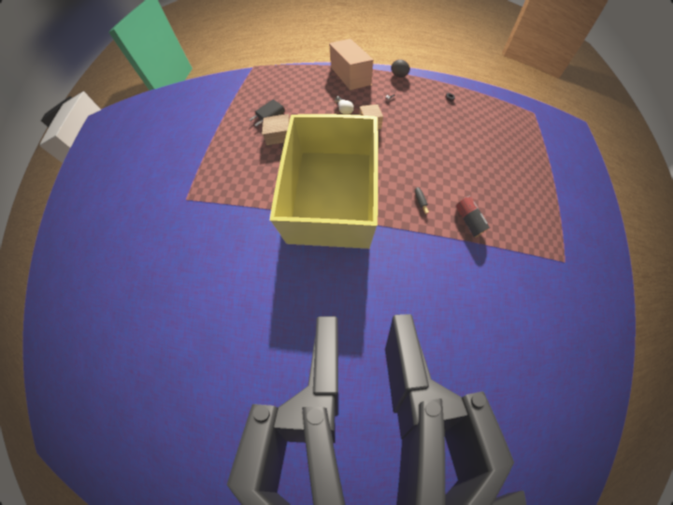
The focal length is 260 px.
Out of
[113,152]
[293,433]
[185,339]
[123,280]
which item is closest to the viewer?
[293,433]

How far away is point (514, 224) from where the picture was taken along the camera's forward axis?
12.54 inches

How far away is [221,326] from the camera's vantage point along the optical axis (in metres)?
0.297

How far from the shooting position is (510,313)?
28.7 cm

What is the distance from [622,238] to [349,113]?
0.608 m

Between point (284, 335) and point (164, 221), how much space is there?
0.257 m

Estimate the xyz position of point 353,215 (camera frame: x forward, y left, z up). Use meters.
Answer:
(0.326, -0.022, 0.047)

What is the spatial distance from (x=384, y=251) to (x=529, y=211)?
0.814 feet

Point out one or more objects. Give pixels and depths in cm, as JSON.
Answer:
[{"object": "battery", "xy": [472, 216], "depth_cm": 29.9}, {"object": "charger", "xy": [268, 111], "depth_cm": 36.5}, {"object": "bin", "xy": [328, 181], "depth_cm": 34.0}, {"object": "bulb", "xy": [344, 106], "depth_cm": 35.7}, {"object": "block", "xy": [373, 112], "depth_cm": 34.2}, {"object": "plug", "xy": [422, 199], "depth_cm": 32.0}]

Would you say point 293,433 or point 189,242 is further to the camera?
point 189,242

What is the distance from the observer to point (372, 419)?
262 millimetres

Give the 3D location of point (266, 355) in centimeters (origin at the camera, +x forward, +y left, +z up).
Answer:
(28.7, 8.3, -12.3)

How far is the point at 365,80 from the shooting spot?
0.382 metres

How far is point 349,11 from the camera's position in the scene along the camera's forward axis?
1.719m

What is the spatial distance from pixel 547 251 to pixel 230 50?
8.055 ft

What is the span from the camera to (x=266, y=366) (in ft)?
0.931

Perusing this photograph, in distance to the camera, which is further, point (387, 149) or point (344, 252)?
point (387, 149)

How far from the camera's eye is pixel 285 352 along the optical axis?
0.288 m
